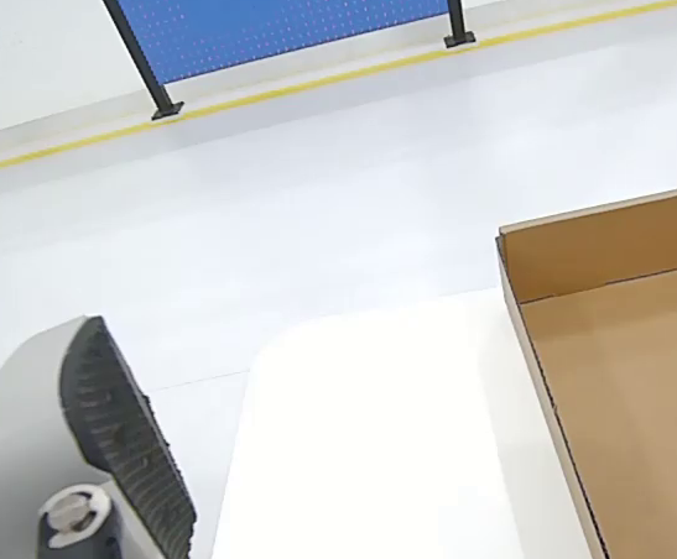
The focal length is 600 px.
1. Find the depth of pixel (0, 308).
Somewhere near 6.6 feet.
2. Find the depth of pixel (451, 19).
Somewhere near 8.6 feet.
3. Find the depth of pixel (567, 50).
Somewhere near 7.6 feet.
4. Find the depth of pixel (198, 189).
Somewhere near 7.3 feet.
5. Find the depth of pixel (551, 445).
Somewhere near 1.1 feet.
